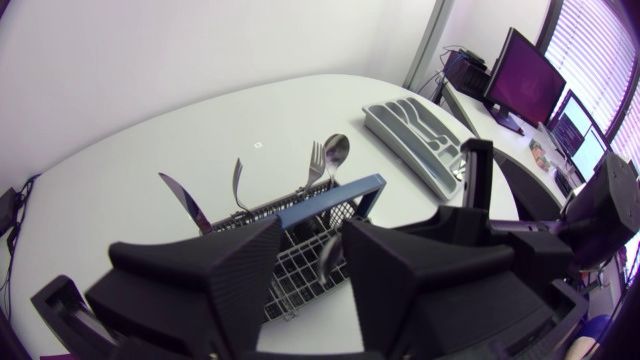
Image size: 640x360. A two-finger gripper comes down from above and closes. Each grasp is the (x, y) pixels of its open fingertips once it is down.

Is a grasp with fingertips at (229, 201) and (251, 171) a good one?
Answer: Yes

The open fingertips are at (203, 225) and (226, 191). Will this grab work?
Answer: No

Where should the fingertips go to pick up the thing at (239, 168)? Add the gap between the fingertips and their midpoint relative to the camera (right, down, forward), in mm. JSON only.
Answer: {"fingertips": [[225, 180], [249, 189]], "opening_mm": 34, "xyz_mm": [-88, 27, 264]}

